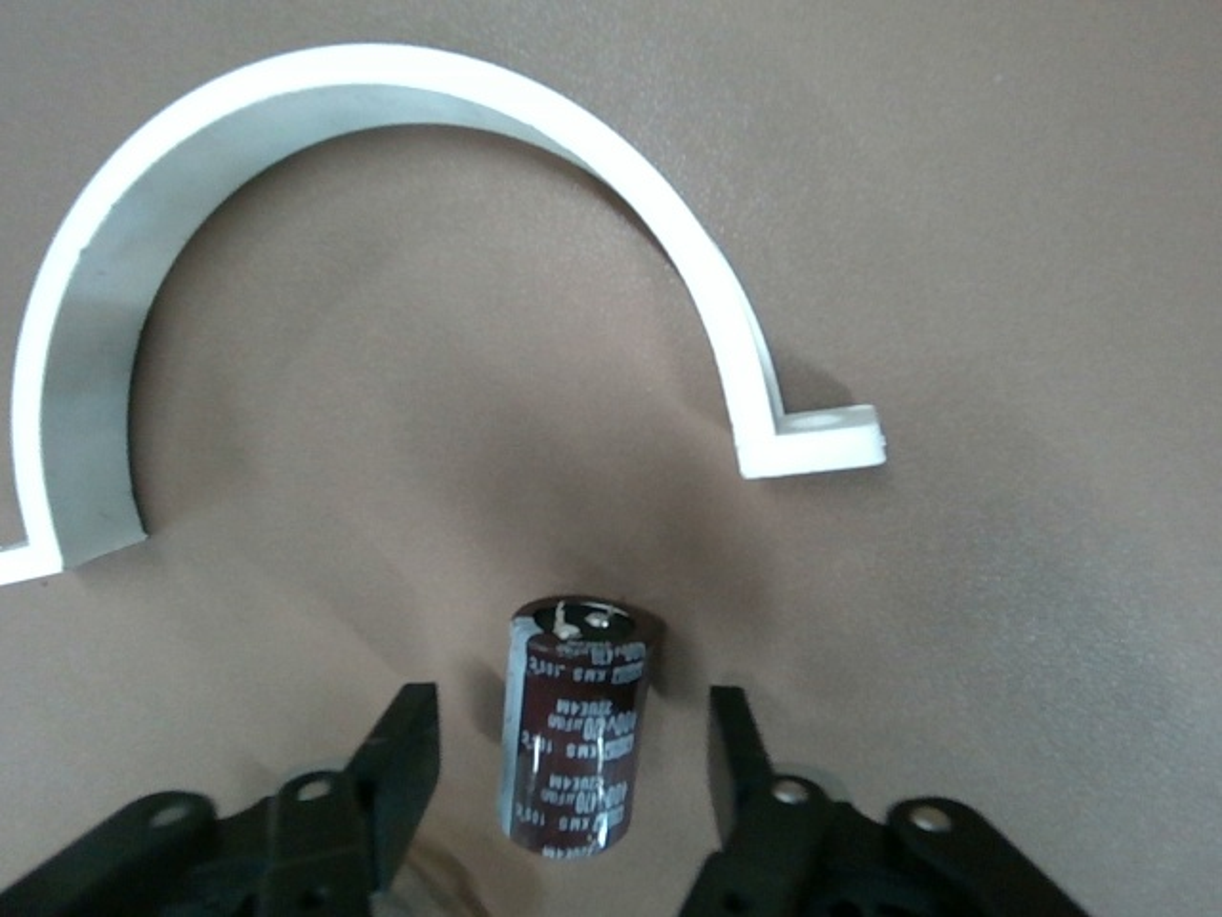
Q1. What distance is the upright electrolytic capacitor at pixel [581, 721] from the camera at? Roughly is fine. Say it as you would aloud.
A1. one hundred forty-three millimetres

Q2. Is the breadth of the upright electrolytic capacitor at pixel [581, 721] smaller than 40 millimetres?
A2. yes

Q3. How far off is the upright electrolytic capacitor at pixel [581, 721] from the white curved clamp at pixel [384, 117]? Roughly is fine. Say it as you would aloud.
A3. one hundred twenty-nine millimetres

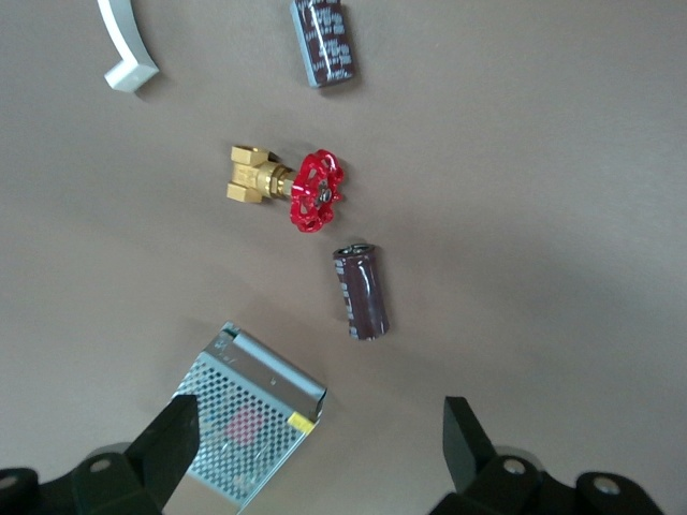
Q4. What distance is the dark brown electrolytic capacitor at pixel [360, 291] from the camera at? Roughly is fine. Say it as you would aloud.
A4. two hundred eighty-three millimetres

